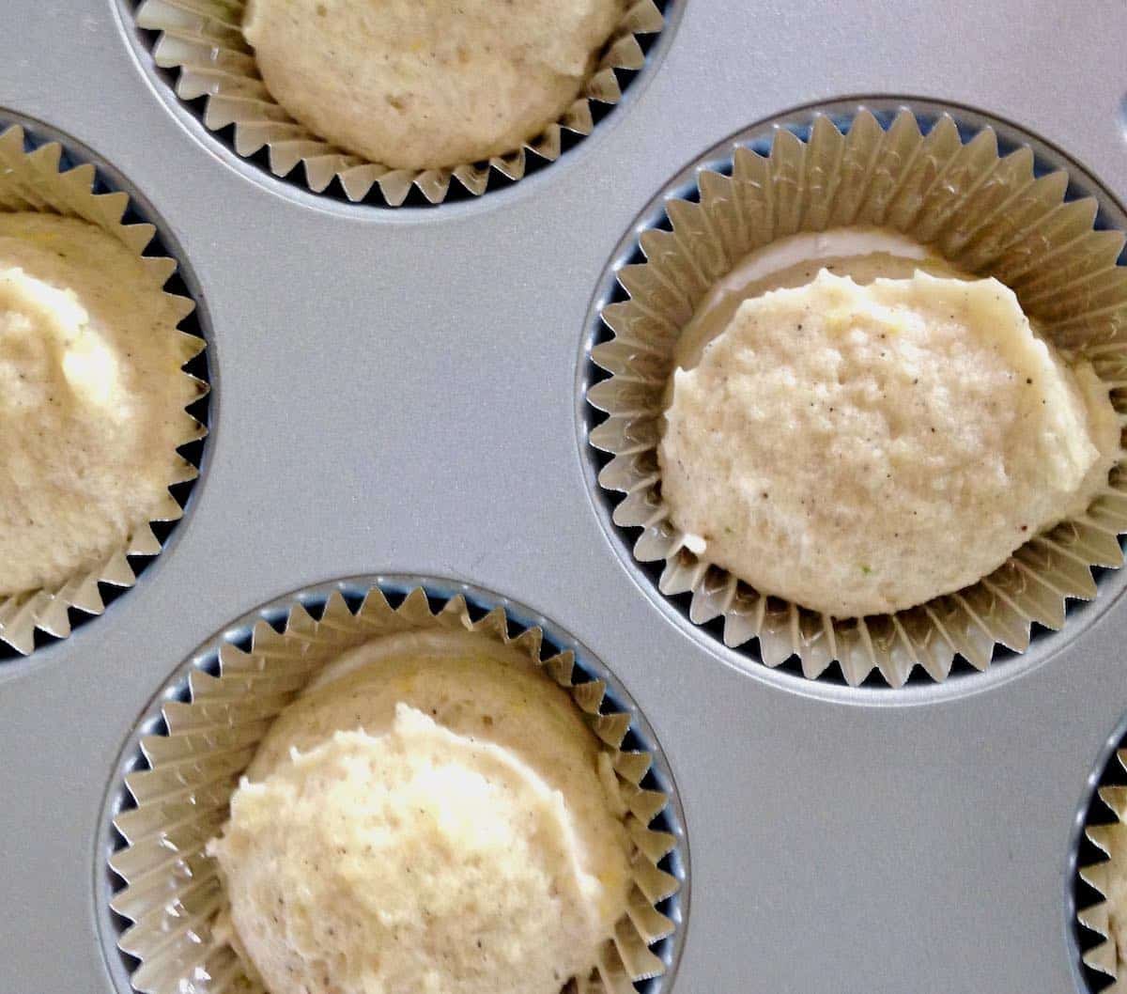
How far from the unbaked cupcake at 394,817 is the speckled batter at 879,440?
7.1 centimetres
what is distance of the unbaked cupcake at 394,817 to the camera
19.7 centimetres
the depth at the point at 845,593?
20.7 centimetres
